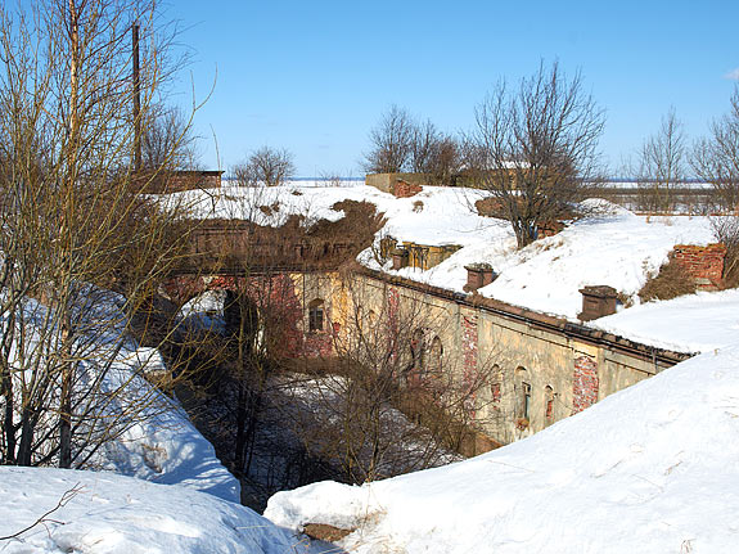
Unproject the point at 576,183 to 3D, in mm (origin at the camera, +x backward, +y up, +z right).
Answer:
(-17079, 2793, 6161)

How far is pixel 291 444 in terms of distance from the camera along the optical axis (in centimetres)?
1530

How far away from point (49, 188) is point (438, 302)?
12194mm

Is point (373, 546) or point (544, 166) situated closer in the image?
point (373, 546)

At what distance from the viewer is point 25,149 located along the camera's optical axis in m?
4.78

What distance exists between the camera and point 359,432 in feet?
40.4

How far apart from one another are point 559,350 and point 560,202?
689cm

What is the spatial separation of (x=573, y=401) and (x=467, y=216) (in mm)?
15016

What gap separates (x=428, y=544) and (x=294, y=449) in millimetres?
11707

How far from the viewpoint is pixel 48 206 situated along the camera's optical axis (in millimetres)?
4864

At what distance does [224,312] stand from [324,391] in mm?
6811

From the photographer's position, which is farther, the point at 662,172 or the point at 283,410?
the point at 662,172

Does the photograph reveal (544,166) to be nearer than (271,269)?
Yes

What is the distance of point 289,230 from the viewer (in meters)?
23.2

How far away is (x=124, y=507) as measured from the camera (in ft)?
10.8

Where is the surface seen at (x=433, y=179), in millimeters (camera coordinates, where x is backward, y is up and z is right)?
(-31887, 5415, 3566)

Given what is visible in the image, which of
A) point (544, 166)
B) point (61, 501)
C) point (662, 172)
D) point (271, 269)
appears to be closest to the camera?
point (61, 501)

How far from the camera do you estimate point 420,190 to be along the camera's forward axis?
1090 inches

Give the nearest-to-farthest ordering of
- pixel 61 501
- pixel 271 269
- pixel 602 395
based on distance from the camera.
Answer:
pixel 61 501 < pixel 602 395 < pixel 271 269

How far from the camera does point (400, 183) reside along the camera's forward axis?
2833 cm

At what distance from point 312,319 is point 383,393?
1117cm

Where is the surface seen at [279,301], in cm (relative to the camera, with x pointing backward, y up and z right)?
(-2044, -87, -319)

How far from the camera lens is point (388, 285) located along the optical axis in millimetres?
18745
